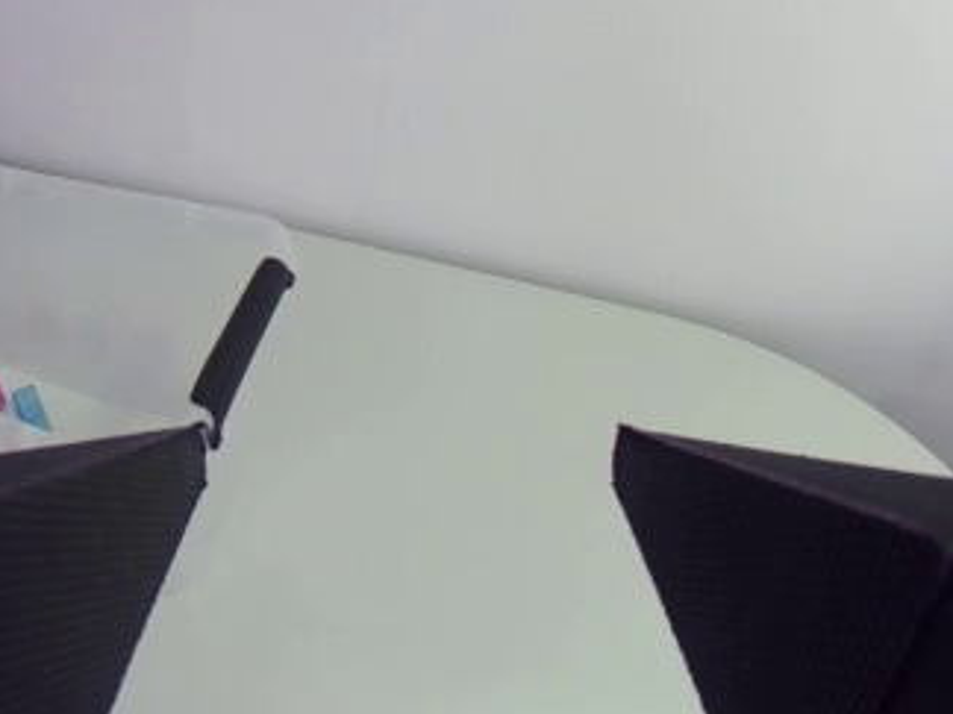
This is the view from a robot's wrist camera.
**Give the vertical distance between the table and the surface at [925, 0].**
0.388 meters

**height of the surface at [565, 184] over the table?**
0.109 meters

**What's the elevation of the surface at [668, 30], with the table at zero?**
0.277 meters

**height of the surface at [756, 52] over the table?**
0.282 meters

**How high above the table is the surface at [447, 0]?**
0.257 meters

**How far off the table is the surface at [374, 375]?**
0.000 meters

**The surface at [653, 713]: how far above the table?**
0.000 meters

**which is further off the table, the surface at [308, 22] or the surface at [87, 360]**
the surface at [308, 22]

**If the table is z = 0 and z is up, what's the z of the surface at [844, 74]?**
0.291 meters

